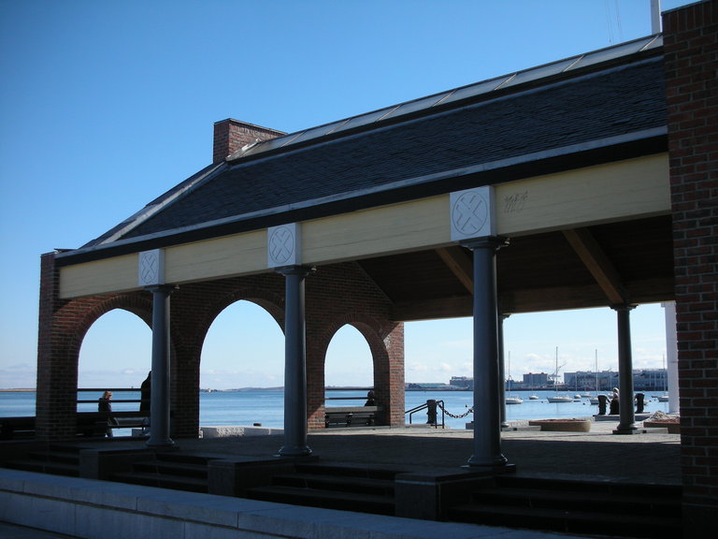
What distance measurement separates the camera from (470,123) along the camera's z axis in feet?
47.1

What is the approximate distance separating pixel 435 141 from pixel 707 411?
7.25m

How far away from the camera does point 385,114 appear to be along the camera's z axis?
1739 cm

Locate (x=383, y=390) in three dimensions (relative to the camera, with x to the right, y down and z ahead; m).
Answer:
(0.61, 2.99, 21.27)

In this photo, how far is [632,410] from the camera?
1722 centimetres

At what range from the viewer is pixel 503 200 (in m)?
10.1

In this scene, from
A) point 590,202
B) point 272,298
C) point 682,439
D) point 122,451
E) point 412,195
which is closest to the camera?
point 682,439

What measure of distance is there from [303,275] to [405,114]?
17.4 ft

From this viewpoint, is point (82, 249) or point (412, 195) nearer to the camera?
point (412, 195)

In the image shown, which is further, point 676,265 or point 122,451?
point 122,451

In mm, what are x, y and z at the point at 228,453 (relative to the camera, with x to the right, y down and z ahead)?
(-2044, 2879, 13500)

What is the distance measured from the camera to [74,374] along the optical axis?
16703 mm

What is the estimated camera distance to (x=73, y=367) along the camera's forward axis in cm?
1672

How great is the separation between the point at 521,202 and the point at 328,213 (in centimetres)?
309

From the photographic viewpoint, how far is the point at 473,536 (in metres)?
7.35

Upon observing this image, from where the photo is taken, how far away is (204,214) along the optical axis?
15227 millimetres

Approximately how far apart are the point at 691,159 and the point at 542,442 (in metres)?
7.56

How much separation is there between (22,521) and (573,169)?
9.06 m

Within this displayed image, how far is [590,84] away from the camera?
1376 cm

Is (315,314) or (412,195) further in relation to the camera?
(315,314)

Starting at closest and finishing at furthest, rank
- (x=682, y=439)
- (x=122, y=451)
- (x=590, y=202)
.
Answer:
(x=682, y=439), (x=590, y=202), (x=122, y=451)

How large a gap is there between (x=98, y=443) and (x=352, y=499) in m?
8.28

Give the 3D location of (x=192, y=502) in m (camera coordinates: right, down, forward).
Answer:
(-1.89, 2.63, 9.77)
